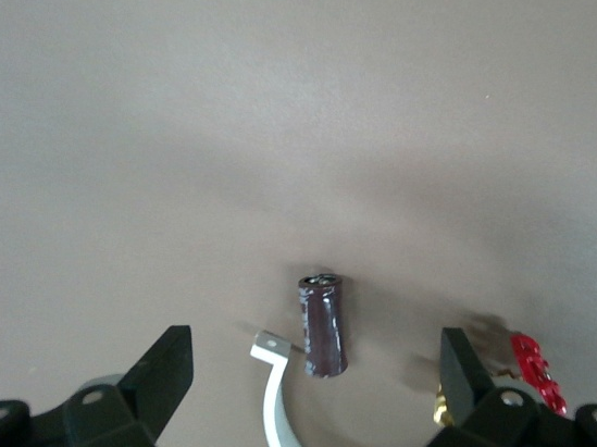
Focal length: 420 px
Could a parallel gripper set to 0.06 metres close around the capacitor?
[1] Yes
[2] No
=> 1
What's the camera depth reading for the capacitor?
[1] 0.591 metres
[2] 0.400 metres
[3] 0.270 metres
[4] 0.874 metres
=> 3
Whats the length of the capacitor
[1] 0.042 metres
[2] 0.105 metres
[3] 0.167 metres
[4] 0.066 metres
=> 4
